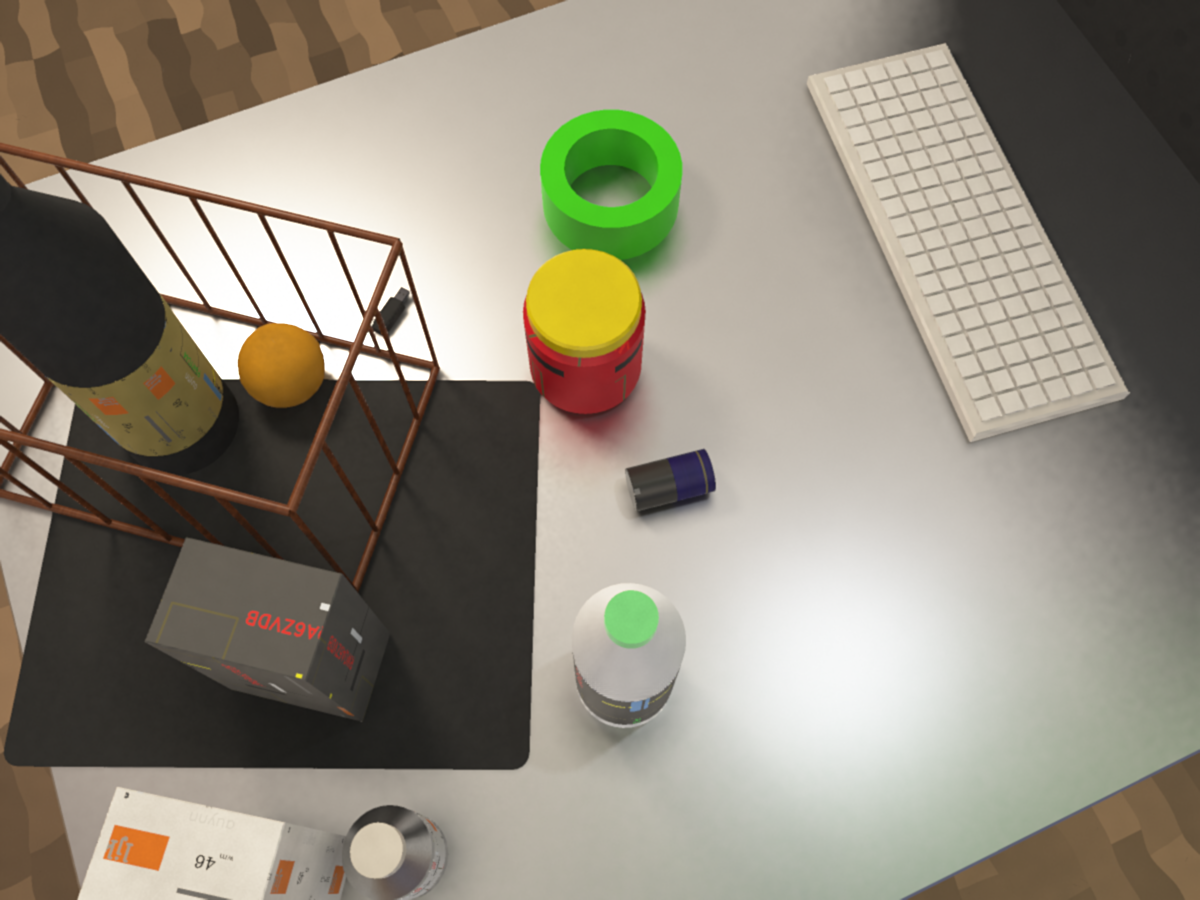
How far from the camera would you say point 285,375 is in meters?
0.799

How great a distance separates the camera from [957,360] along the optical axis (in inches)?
33.37

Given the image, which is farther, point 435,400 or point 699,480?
point 435,400

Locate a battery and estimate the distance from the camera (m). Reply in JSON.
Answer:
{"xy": [670, 479], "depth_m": 0.794}

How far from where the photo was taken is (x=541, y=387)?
83.3 centimetres

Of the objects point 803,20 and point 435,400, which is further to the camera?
point 803,20

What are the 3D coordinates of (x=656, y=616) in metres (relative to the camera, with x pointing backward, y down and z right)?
(-0.599, 0.091, 0.031)

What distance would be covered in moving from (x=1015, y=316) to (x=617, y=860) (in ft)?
1.683

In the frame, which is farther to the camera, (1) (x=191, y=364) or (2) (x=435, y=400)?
(2) (x=435, y=400)

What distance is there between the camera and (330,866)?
0.676 meters

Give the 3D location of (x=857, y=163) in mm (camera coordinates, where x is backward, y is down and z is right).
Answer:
(-921, -242, 217)

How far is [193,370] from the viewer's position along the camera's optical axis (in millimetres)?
751

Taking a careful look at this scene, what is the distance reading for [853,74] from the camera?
952mm

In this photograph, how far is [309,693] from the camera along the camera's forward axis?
66.9 cm

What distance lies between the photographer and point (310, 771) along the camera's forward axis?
0.748 metres

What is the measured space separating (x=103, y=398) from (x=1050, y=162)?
0.774 metres

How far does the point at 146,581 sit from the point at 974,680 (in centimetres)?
60.0

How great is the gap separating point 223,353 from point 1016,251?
643 mm
